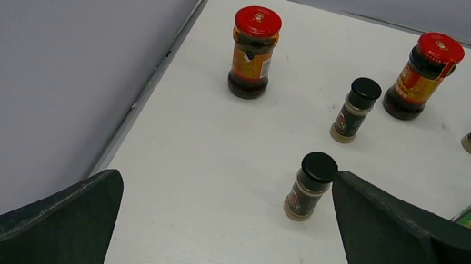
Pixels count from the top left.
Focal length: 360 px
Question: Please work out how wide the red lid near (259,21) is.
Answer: Approximately 0.065 metres.

